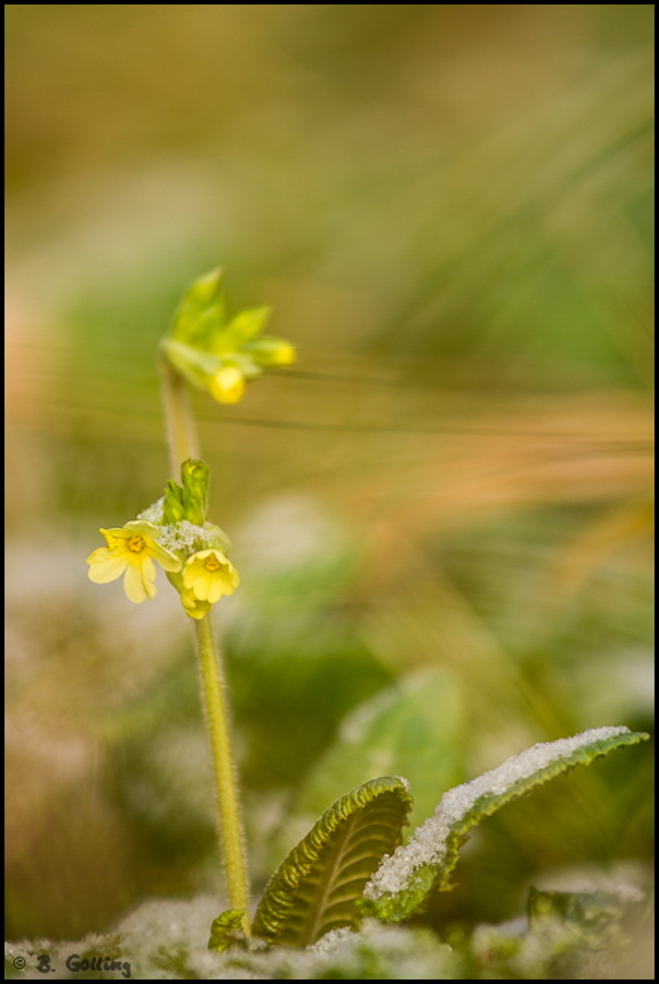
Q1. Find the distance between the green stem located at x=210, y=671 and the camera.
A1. around 20.3 centimeters

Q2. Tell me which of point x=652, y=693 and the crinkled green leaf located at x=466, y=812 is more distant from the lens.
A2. point x=652, y=693

